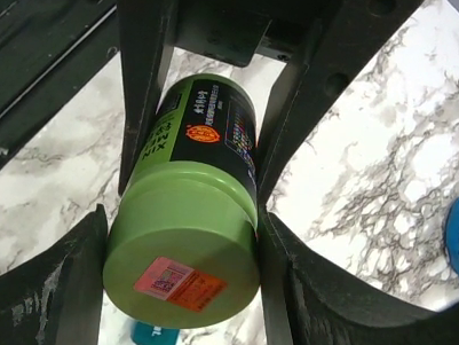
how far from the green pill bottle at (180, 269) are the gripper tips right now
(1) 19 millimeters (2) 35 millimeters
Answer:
1
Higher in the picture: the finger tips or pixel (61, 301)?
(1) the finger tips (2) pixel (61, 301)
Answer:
1
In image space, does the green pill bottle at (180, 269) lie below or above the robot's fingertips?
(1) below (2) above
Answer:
1
